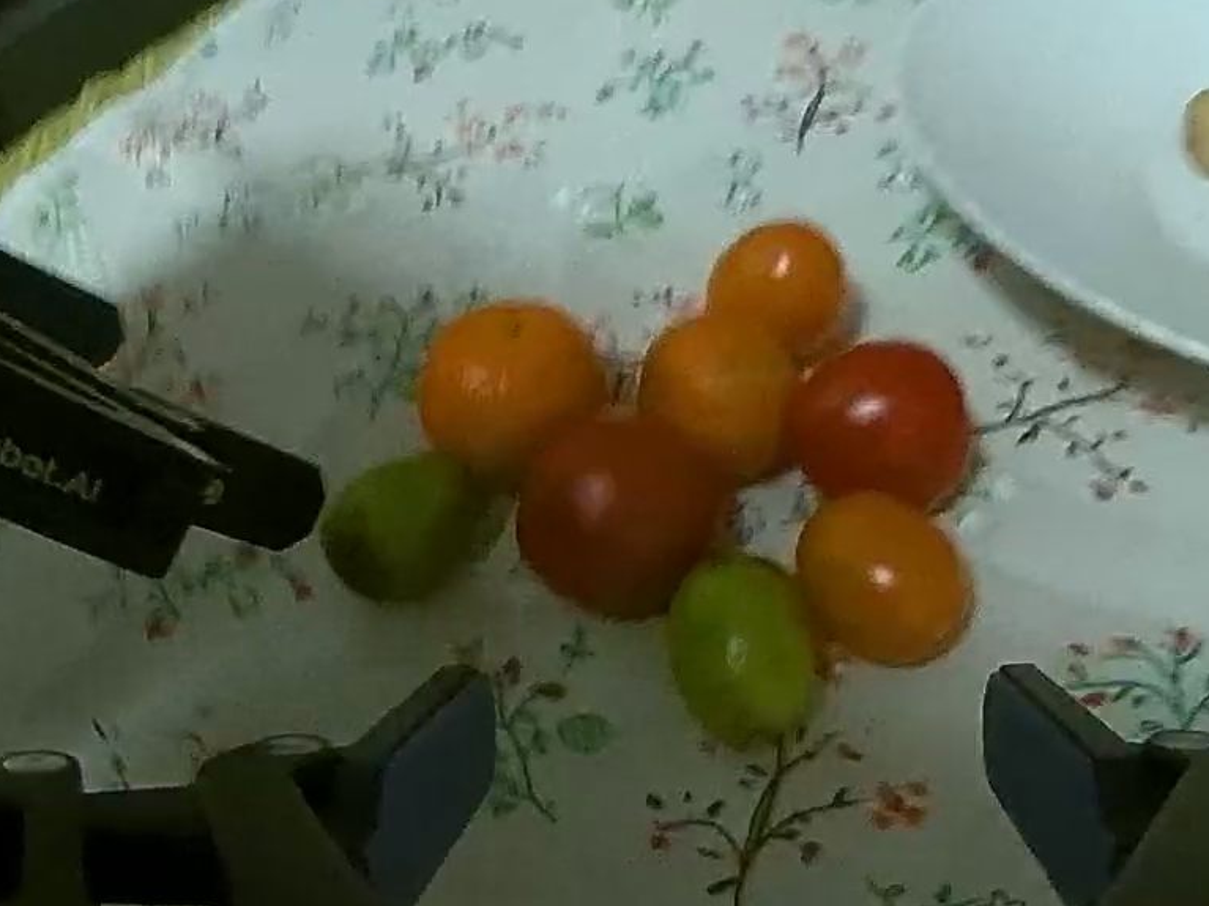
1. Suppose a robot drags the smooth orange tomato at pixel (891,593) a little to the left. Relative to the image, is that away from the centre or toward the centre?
Toward the centre.
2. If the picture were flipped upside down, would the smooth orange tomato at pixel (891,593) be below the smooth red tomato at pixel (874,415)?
No.
